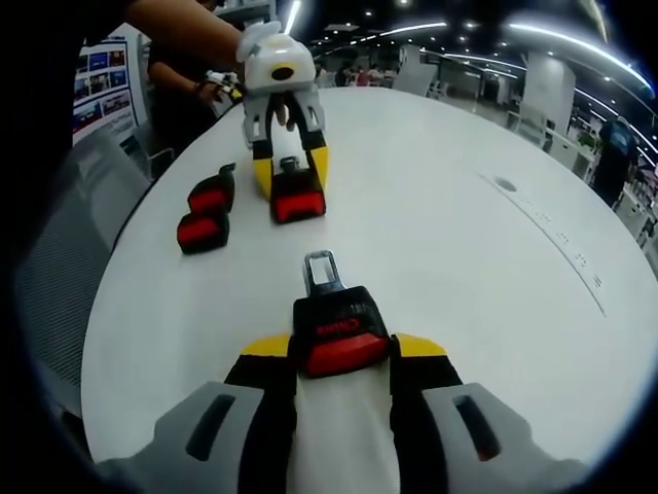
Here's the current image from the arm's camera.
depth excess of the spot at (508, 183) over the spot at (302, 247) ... 0.090 m.
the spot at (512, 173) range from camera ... 0.305 m.
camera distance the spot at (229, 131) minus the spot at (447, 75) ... -3.196 m.
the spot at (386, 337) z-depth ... 0.103 m.
